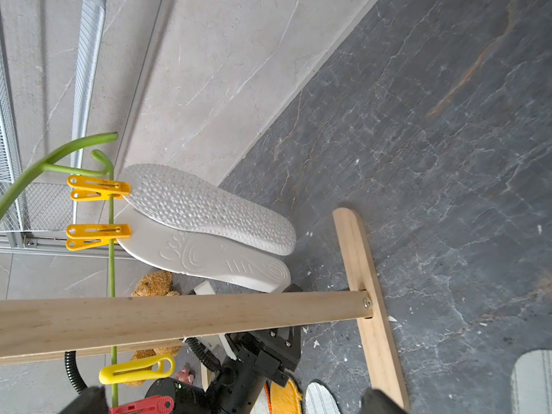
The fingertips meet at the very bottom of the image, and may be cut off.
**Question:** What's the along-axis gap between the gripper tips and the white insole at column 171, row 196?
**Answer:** 23.6 cm

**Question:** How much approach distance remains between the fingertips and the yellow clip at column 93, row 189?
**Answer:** 20.1 cm

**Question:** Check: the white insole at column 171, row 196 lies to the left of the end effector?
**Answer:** Yep

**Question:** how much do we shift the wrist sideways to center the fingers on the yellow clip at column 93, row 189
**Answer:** 14.5 cm to the left

